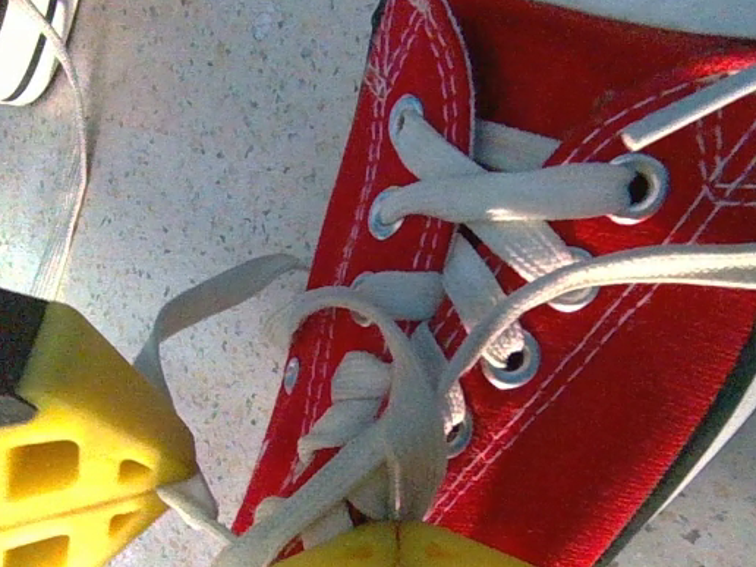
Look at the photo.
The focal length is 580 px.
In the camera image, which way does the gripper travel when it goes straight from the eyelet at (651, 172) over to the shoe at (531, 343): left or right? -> left
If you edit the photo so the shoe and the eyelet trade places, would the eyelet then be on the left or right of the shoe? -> left
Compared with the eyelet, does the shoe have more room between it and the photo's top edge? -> yes
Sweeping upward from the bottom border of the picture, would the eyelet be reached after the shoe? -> yes
